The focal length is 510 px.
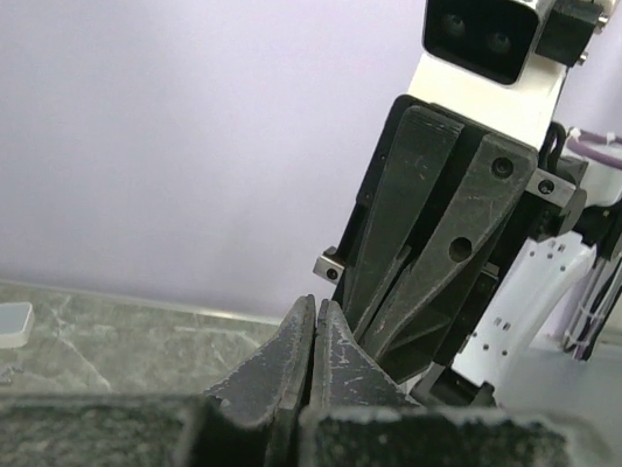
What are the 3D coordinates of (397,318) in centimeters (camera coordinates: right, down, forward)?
(3.0, 2.9, 17.0)

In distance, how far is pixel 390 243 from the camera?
0.180 meters

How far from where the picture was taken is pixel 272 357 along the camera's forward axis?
96 millimetres

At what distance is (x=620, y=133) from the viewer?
0.637 m

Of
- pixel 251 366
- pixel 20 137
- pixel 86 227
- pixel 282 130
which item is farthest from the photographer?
pixel 86 227

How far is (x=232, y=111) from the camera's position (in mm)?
678

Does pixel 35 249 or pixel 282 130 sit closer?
pixel 282 130

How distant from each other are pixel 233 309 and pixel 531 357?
47.3cm

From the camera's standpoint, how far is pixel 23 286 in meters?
0.787

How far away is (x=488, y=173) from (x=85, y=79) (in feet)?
2.107

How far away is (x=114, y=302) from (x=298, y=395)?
0.756m

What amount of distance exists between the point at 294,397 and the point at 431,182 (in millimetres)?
123

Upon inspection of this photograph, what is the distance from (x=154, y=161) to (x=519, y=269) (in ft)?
1.654

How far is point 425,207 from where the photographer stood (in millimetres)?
184

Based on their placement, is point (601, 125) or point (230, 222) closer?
point (601, 125)

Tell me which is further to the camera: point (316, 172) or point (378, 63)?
point (316, 172)

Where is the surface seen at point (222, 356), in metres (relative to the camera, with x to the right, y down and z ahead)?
(-0.120, 0.169, 0.693)

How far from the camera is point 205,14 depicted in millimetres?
625

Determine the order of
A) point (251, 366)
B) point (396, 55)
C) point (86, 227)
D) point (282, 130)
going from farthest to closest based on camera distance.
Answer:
point (86, 227) > point (282, 130) > point (396, 55) > point (251, 366)

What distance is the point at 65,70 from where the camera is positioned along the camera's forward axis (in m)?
0.676

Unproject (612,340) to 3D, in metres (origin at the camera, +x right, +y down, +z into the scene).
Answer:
(0.500, 0.177, 0.798)

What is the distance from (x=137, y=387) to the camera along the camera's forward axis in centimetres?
63.4

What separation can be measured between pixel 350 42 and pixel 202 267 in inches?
15.84
